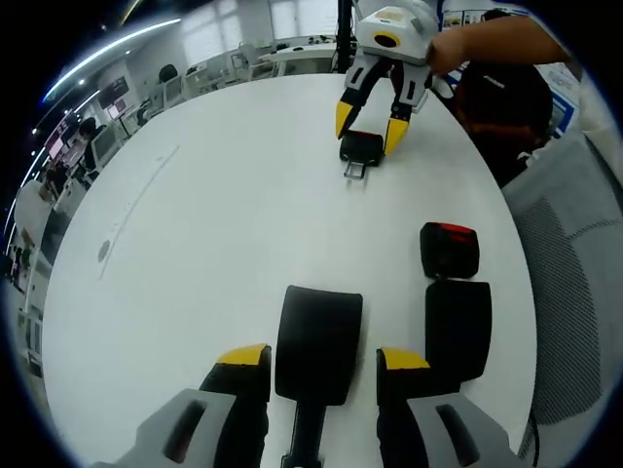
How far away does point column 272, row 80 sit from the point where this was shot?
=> 0.475 m
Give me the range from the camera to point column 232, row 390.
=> 0.062 m
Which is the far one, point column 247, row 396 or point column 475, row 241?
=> point column 475, row 241
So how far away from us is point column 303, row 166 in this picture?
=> 0.230 m
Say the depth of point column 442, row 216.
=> 0.187 m
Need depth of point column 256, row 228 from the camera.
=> 0.189 m
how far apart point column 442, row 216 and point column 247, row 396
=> 0.219 m
